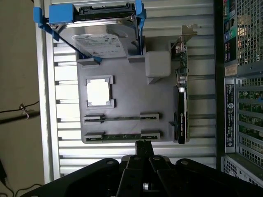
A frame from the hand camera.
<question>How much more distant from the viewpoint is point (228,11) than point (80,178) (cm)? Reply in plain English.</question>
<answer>About 19.2 centimeters.</answer>
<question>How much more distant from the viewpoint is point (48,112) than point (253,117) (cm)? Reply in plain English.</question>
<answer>About 9.7 centimeters.</answer>
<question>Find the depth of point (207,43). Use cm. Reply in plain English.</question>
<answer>31.5 centimeters, roughly.</answer>
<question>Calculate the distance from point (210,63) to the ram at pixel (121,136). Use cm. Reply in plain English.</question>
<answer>Straight line: 22.5 centimeters.</answer>
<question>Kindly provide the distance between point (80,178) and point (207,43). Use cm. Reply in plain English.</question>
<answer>Looks like 32.9 centimeters.</answer>
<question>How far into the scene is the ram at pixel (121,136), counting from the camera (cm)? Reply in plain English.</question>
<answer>I'd estimate 31.8 centimeters.</answer>
